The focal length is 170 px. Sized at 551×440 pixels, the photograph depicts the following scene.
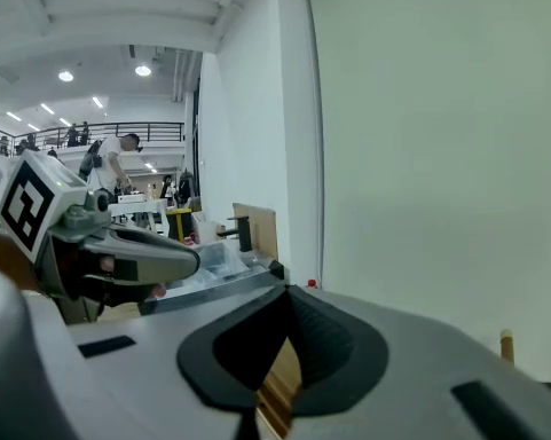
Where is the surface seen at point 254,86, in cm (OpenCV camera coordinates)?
(-12.0, -70.3, 75.0)

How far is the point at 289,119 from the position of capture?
59.1 cm

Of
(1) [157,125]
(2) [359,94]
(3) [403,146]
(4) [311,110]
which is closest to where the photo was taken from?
(3) [403,146]

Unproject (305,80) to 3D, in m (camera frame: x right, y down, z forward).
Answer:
(0.124, -0.605, 0.598)

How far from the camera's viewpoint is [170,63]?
3.582m

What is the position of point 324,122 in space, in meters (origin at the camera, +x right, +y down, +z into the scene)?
(0.204, -0.407, 0.626)

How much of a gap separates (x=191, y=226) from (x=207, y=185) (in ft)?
2.860

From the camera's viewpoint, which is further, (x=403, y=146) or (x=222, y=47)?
(x=222, y=47)

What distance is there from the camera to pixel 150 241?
173 millimetres

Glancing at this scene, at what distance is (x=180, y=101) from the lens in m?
5.511

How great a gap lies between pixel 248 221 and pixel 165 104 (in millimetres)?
7602

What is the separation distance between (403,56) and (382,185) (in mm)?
435

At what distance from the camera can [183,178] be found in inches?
184.69

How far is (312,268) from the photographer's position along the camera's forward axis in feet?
2.469

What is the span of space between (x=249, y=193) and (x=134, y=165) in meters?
6.957

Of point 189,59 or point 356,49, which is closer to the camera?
point 356,49

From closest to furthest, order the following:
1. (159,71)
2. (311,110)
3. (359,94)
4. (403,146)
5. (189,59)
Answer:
1. (403,146)
2. (359,94)
3. (311,110)
4. (189,59)
5. (159,71)

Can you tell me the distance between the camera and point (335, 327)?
0.228ft

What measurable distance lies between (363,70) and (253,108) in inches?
22.33

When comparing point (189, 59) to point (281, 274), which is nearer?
point (281, 274)

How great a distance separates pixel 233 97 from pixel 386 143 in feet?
3.615

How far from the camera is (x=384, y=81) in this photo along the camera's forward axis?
38.7 cm

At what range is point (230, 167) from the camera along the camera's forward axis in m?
1.209
